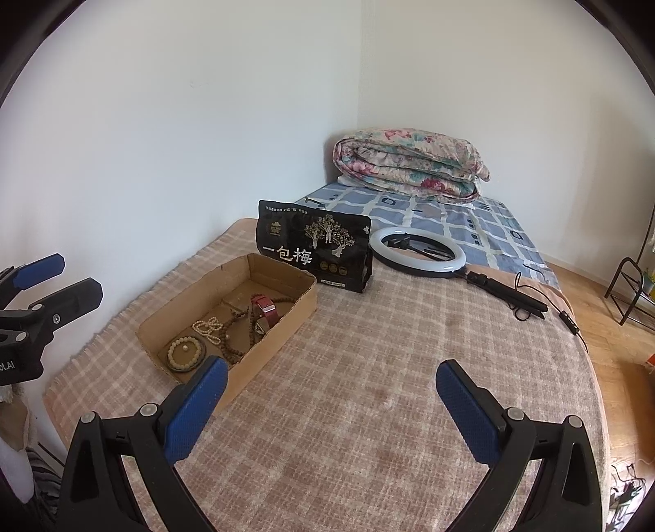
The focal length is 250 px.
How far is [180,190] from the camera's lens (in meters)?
0.487

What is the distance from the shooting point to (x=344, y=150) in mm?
1076

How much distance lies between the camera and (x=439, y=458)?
222 mm

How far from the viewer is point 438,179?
102.7cm

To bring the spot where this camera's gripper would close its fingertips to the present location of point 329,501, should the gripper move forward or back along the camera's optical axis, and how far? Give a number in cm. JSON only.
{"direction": "forward", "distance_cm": 5.9}

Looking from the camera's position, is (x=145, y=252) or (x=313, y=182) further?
(x=313, y=182)

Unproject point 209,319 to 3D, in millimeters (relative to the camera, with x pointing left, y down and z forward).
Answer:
(207, 61, 396)

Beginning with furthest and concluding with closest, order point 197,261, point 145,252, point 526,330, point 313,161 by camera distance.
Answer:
point 313,161
point 197,261
point 145,252
point 526,330

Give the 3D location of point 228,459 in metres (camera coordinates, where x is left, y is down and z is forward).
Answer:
(0.116, 0.200, 0.220)

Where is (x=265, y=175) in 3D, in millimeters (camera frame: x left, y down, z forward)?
(217, -365, 772)

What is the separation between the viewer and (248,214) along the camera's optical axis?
75.4 centimetres

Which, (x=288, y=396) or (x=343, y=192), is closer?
(x=288, y=396)

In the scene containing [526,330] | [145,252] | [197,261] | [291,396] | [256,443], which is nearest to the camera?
[256,443]

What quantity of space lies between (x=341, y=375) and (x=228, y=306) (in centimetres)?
23.4

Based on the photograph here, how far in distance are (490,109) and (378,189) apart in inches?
37.77

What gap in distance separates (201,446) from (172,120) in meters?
0.606

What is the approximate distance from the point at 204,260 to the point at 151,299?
0.558ft

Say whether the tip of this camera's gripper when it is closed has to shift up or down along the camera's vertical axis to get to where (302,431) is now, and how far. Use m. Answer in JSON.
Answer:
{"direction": "down", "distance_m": 0.135}

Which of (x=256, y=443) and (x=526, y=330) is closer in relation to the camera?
(x=256, y=443)

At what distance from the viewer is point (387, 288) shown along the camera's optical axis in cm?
48.8

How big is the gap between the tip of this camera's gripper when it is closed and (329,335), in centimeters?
26.0

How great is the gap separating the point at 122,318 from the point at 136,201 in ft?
0.786

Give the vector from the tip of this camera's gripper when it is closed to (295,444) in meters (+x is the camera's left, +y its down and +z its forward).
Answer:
(0.040, 0.145, 0.115)

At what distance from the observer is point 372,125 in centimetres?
136.4

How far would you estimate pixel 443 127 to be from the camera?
47.64 inches

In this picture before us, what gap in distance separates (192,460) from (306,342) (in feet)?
0.785

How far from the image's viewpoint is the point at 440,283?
1.664 ft
